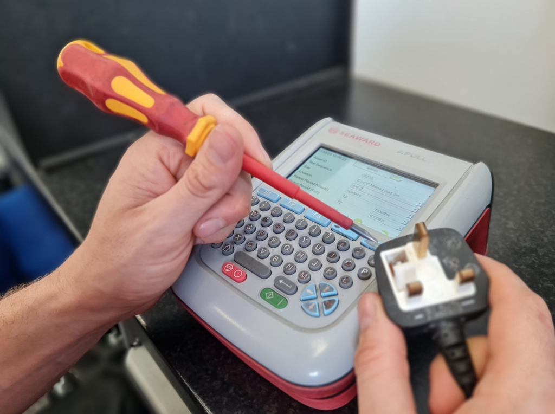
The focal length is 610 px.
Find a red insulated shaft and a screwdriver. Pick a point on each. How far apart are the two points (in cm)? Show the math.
Red insulated shaft: at (293, 191), depth ≈ 37.0 cm
Screwdriver: at (163, 113), depth ≈ 35.7 cm
Offset across the image ≈ 8.9 cm
Depth offset = 37.0 - 35.7 = 1.3 cm
Distance = √(offset across the image² + depth offset²) = √(8.9² + 1.3²) = 9.0 cm
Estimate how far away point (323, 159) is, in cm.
46.0
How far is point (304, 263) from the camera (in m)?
0.39
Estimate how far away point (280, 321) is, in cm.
35.6
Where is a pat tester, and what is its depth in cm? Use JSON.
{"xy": [321, 258], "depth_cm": 38.7}
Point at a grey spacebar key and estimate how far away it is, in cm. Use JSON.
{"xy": [252, 265], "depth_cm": 38.9}
